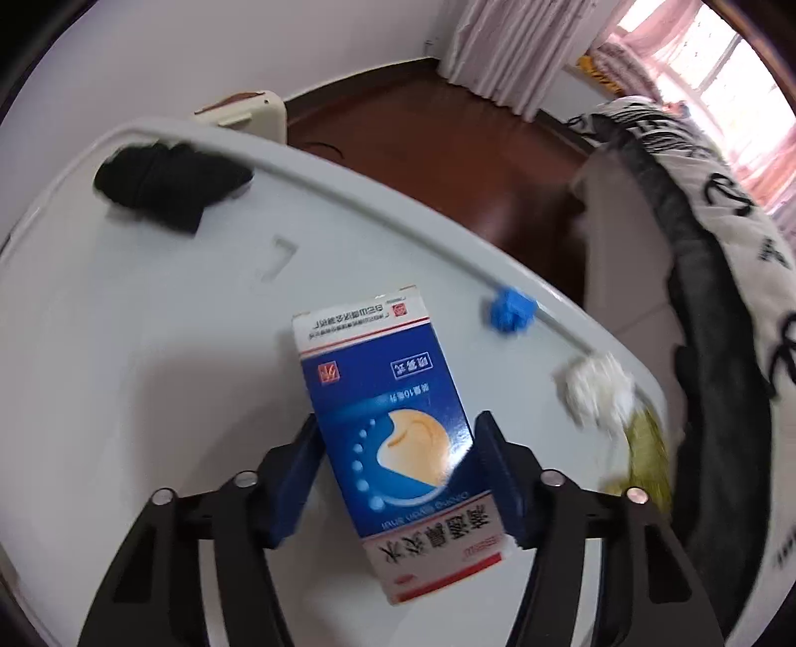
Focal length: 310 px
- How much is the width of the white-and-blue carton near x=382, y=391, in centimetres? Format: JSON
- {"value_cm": 4.6}
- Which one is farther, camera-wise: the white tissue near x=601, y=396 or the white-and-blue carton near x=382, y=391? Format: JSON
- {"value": "white tissue"}
